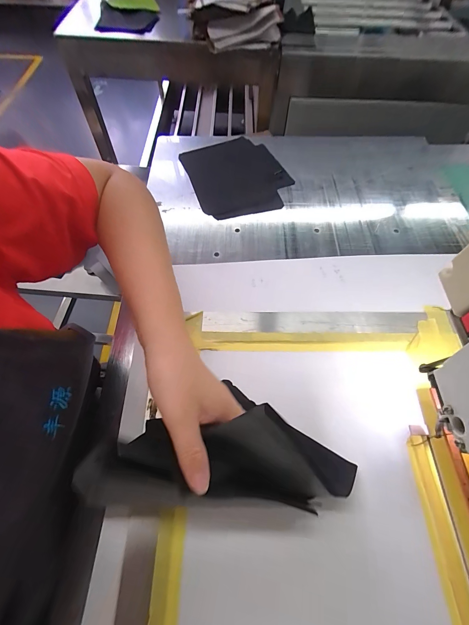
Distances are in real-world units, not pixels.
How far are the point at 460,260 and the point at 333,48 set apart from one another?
29.33 inches

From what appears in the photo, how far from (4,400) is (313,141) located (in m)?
0.621

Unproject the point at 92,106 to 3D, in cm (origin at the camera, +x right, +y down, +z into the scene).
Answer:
(-43.4, -62.9, 86.5)

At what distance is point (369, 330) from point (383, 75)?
2.417 feet

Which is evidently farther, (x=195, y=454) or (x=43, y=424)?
(x=43, y=424)

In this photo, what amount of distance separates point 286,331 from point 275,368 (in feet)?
0.161

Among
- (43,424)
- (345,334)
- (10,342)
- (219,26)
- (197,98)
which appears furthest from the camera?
(197,98)

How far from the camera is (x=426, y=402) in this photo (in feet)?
1.020

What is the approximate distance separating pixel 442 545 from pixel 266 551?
15.4 cm

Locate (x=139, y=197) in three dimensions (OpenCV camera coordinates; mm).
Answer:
(-105, -127, 311)

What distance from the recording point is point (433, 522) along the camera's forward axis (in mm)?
257

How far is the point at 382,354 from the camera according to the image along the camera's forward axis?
333 mm

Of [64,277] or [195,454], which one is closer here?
[195,454]

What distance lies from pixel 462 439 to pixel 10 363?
0.330m

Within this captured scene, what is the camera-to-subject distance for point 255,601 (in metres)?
0.238

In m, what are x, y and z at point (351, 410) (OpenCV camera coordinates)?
(0.127, 0.106, 0.306)

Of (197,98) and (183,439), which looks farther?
(197,98)

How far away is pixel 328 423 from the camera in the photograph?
0.303 m

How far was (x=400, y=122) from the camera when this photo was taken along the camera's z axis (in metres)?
0.815

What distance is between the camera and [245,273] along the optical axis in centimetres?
38.7

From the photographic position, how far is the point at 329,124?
0.867 metres

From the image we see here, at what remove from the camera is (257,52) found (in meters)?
0.712

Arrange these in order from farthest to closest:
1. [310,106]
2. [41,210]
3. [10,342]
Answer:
[310,106] → [41,210] → [10,342]
